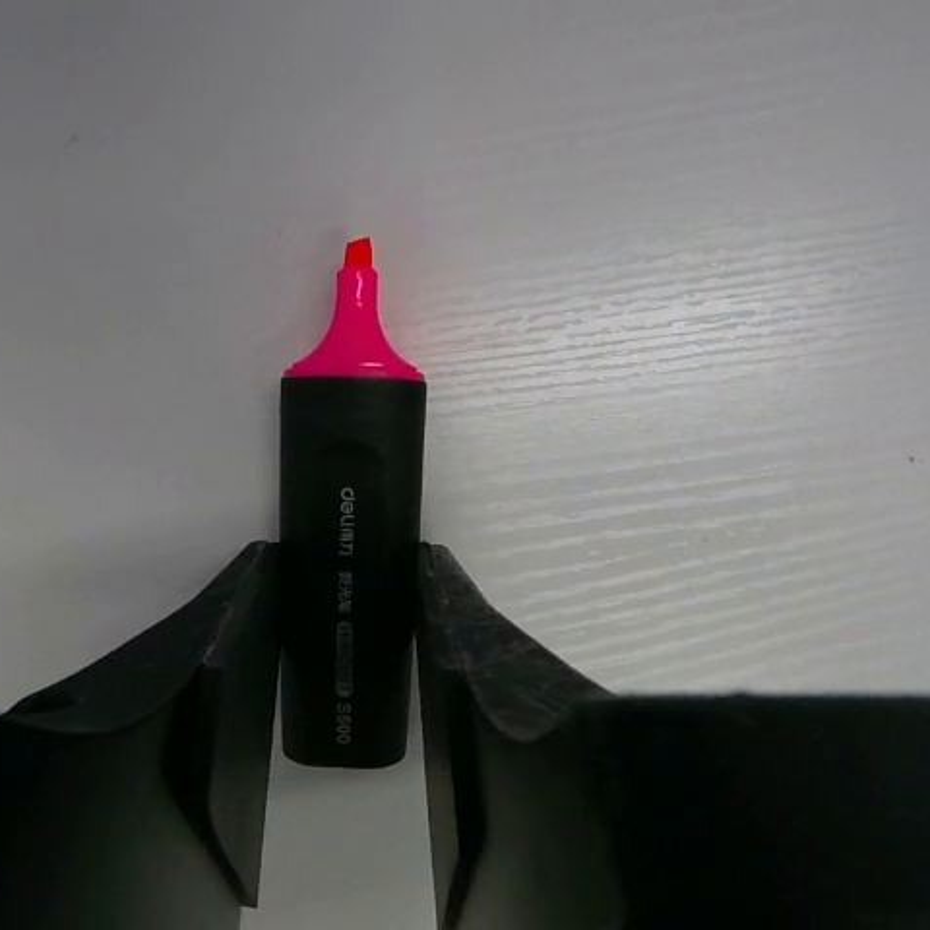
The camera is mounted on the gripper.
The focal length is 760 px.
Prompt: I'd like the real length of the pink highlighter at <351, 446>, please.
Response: 9.8 cm

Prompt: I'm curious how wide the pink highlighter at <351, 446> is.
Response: 2.7 cm

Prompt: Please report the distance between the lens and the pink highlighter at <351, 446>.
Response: 13.8 cm

